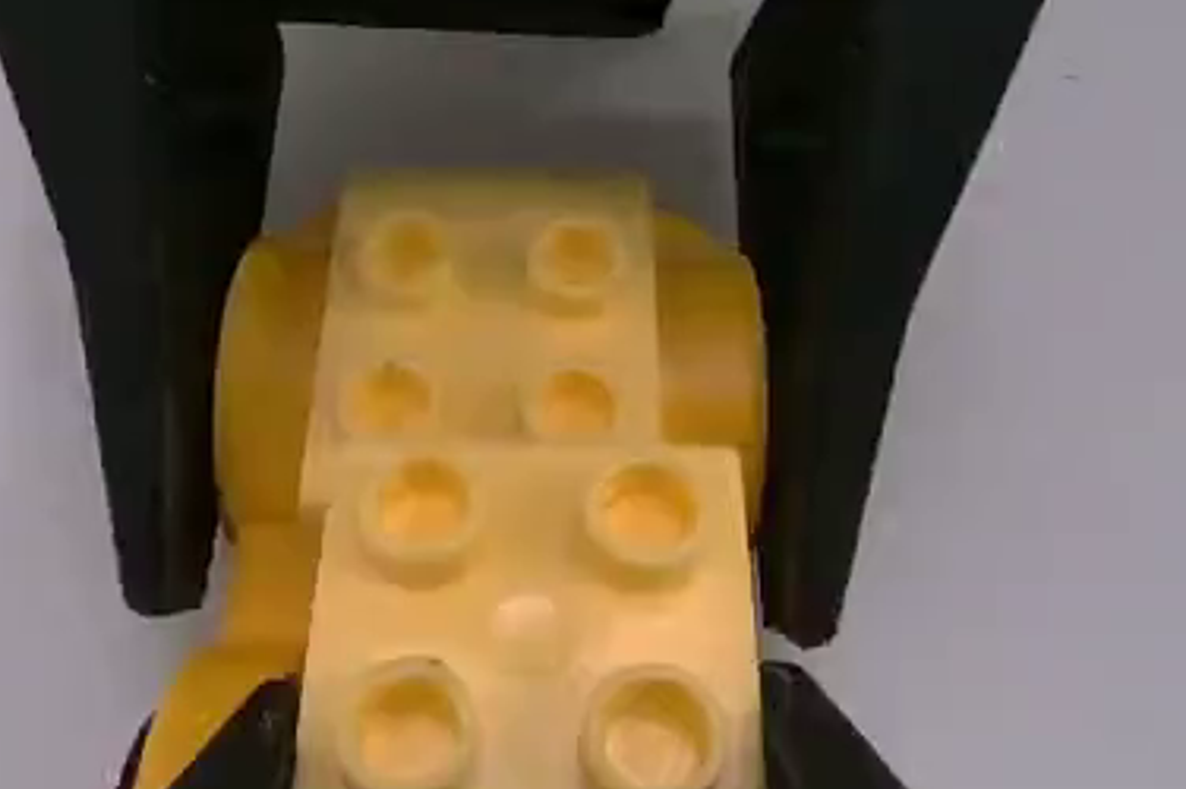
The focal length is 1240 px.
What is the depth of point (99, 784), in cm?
13.1
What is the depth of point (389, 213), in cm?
12.3
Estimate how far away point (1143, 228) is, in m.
0.175
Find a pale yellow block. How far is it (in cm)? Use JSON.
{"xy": [493, 304], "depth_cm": 11.9}
